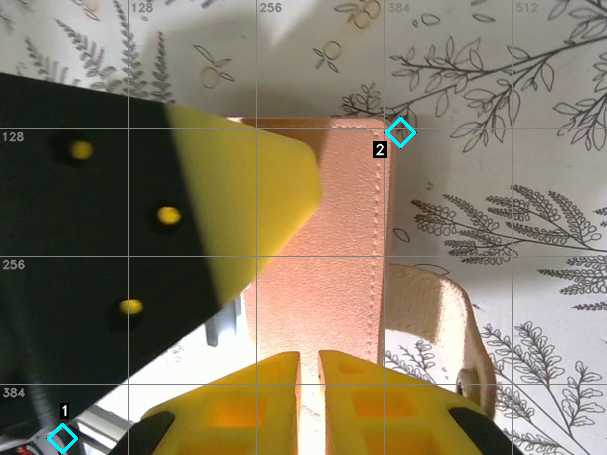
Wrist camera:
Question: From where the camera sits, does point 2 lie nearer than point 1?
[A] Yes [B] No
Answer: A

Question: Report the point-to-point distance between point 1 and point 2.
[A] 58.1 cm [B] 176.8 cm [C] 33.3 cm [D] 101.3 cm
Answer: C

